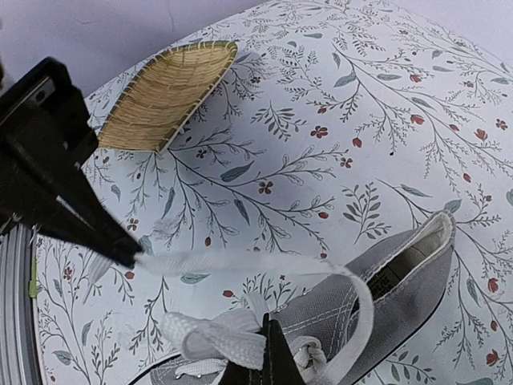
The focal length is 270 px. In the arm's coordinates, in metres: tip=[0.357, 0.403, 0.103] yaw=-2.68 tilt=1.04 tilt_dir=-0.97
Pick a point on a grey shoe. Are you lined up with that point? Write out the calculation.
Grey shoe: pixel (405, 269)
Where the gripper would land, going straight down: (292, 339)
Gap right in the image ≈ 0.070 m
Gap up in the image ≈ 0.026 m
Image right, in the arm's axes = (cos(yaw), sin(yaw)) = (cos(-2.68), sin(-2.68)) = (-0.895, -0.445)
Image up, in the arm's axes = (-sin(yaw), cos(yaw)) = (0.445, -0.895)
Move = gap right × image right + gap up × image up = 0.070 × (-0.895, -0.445) + 0.026 × (0.445, -0.895) = (-0.051, -0.054) m
Goal = tip + move = (0.357, 0.403) + (-0.051, -0.054) = (0.306, 0.349) m
Distance to move = √((-0.051)² + (-0.054)²) = 0.074 m
Lined up (within 0.02 m)? 0.074 ≥ 0.02, so no
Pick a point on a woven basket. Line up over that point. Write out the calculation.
Woven basket: pixel (170, 87)
Where the gripper would land, going straight down: (292, 339)
Gap right in the image ≈ -0.147 m
Gap up in the image ≈ 0.321 m
Image right, in the arm's axes = (cos(yaw), sin(yaw)) = (cos(-2.68), sin(-2.68)) = (-0.895, -0.445)
Image up, in the arm's axes = (-sin(yaw), cos(yaw)) = (0.445, -0.895)
Move = gap right × image right + gap up × image up = -0.147 × (-0.895, -0.445) + 0.321 × (0.445, -0.895) = (0.274, -0.222) m
Goal = tip + move = (0.357, 0.403) + (0.274, -0.222) = (0.631, 0.181) m
Distance to move = √(0.274² + (-0.222)²) = 0.353 m
Lined up before the move (within 0.02 m)? 0.353 ≥ 0.02, so no
